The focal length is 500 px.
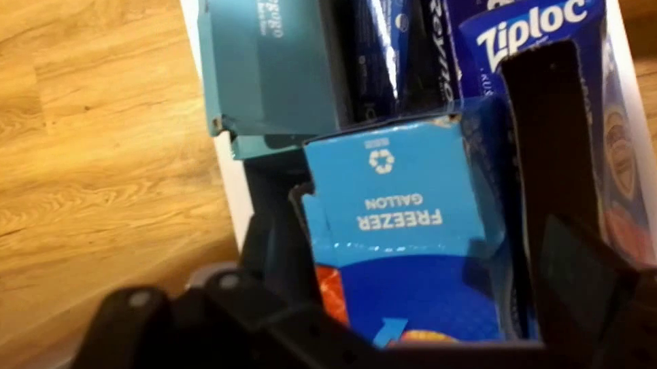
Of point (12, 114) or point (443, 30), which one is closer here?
point (443, 30)

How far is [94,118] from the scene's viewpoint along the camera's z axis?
1026 millimetres

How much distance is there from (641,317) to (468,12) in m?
0.261

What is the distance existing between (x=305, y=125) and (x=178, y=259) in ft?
2.621

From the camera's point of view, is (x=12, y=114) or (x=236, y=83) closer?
(x=236, y=83)

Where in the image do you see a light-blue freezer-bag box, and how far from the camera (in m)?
[398, 202], 0.246 m

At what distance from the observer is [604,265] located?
129 millimetres

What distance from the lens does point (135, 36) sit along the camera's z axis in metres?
0.995

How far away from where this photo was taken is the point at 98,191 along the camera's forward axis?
1.037 metres

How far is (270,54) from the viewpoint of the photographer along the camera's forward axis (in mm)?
295

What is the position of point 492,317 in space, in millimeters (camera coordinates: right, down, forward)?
(75, 60, 231)

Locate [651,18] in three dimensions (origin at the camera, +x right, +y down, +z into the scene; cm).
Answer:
(54.1, -27.9, 85.3)

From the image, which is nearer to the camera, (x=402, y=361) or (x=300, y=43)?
(x=402, y=361)

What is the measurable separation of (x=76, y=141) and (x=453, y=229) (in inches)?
39.51

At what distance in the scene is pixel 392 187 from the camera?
245 mm

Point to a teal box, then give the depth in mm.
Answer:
(275,60), 296 mm

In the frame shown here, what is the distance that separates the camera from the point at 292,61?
0.300 metres

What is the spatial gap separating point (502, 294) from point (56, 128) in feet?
3.477

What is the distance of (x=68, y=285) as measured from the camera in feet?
3.496
